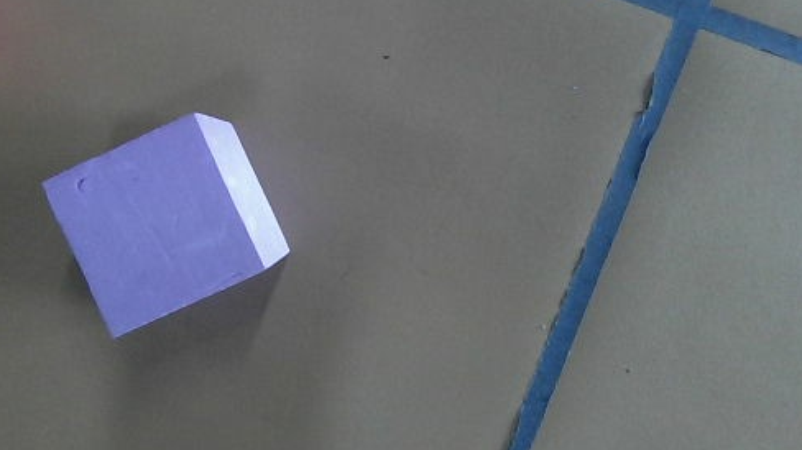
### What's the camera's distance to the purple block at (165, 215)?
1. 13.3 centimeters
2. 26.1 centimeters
2

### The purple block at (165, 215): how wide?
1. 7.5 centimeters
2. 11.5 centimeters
1

